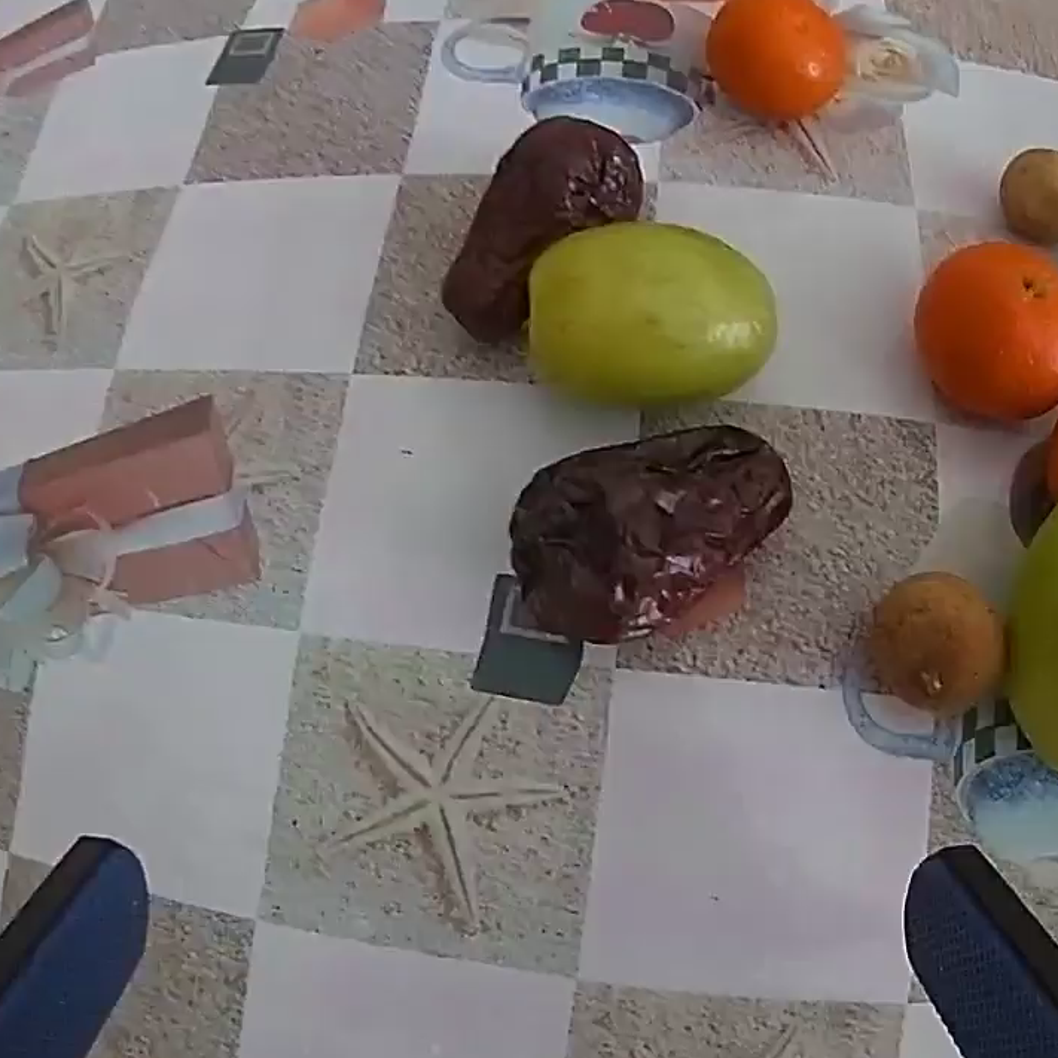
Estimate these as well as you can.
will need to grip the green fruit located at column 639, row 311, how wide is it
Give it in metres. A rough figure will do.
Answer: 0.05 metres
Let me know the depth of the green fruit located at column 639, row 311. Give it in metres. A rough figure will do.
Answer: 0.17 metres
